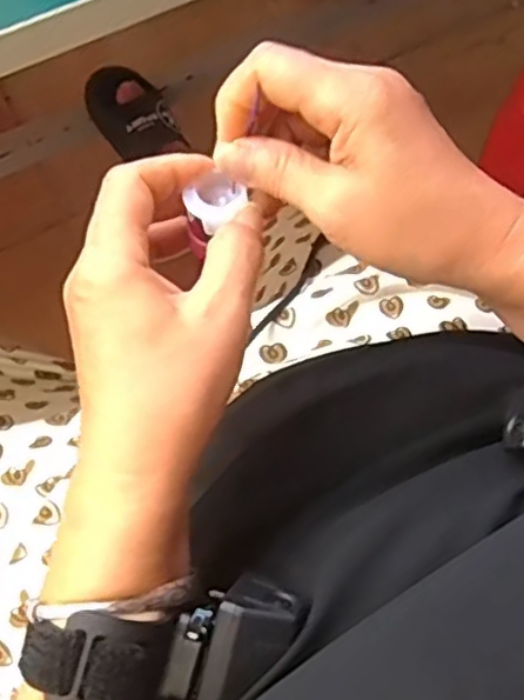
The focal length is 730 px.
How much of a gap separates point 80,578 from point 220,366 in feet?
0.29

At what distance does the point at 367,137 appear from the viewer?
0.27m

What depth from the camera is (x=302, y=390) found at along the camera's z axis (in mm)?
369

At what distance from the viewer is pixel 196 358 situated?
273 mm

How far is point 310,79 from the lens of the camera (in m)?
0.28

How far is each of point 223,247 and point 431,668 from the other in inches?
6.82

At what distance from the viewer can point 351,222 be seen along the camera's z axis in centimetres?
28.2

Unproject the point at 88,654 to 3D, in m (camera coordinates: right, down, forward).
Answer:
(-0.058, 0.103, 0.250)

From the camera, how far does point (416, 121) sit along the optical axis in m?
0.28

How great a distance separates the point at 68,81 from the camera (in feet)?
4.35

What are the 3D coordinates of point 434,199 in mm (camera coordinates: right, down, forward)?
(65, -56, 271)

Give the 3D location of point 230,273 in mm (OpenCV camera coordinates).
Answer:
(-11, -29, 286)

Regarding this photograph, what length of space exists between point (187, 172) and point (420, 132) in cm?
9.9

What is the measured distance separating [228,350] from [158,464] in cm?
5.0

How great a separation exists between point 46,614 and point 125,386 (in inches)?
3.35

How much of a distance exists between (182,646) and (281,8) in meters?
1.32

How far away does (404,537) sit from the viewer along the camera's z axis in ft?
0.96

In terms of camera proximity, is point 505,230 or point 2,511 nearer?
point 505,230

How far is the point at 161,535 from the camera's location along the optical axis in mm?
266
